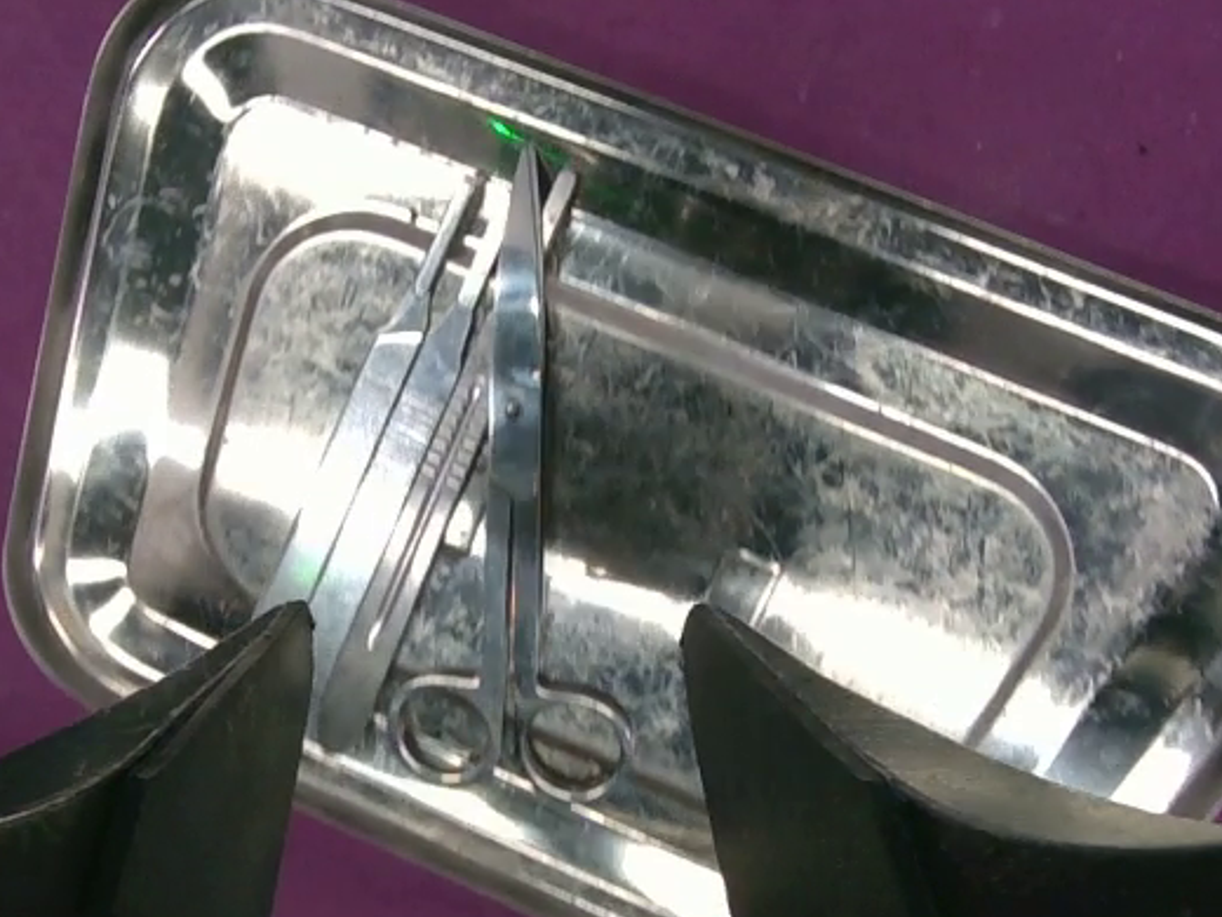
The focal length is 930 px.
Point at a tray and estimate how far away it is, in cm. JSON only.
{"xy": [858, 419], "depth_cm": 17.3}
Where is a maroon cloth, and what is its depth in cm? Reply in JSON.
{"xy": [1037, 88], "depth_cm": 15.3}
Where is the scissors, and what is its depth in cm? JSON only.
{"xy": [511, 683], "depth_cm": 20.3}
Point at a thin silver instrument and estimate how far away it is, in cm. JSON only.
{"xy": [388, 360], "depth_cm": 18.9}
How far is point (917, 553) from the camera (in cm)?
17.7
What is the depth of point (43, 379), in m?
0.205
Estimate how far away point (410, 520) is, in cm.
19.7
